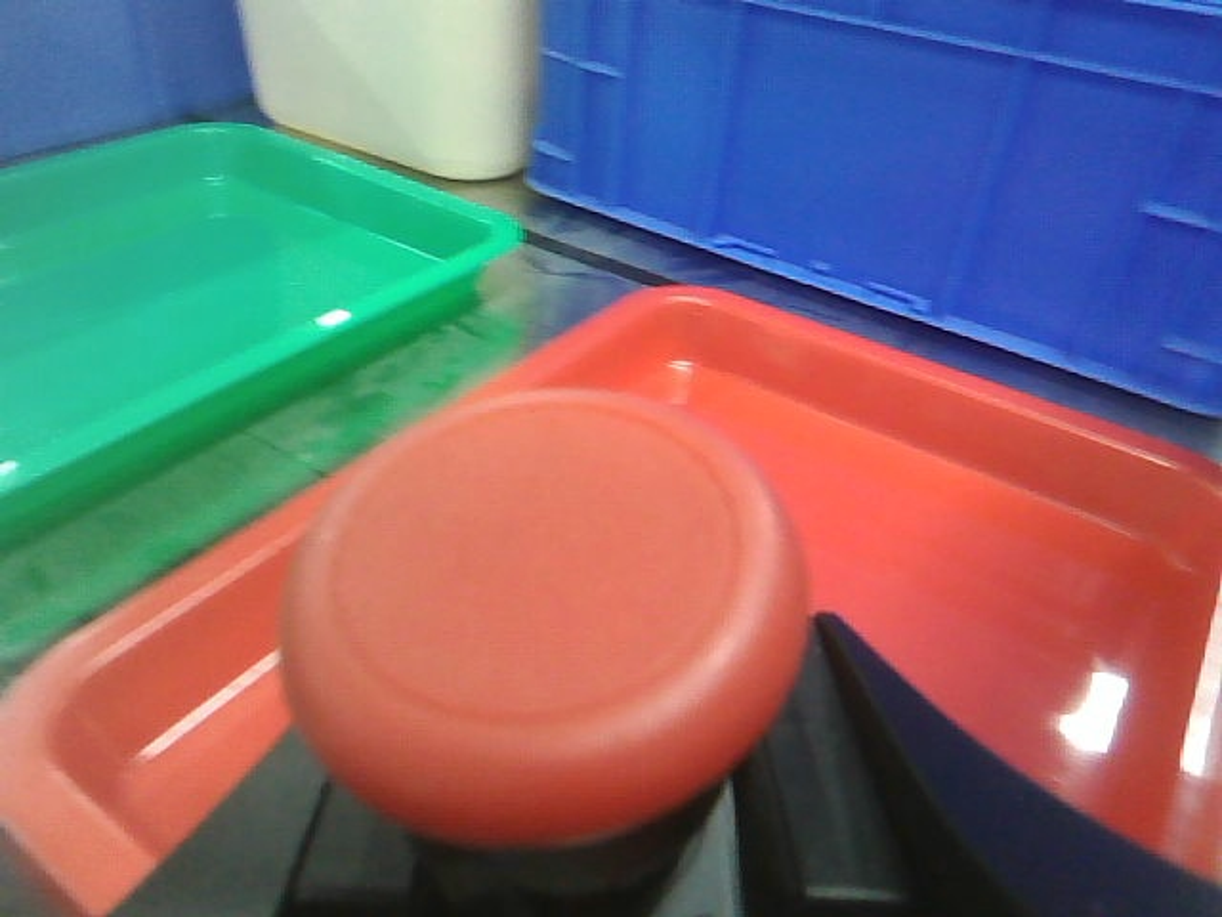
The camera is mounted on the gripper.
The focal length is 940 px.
the red button seen at (545, 619) how wide
Options: 4.1cm | 6.7cm | 11.0cm
4.1cm
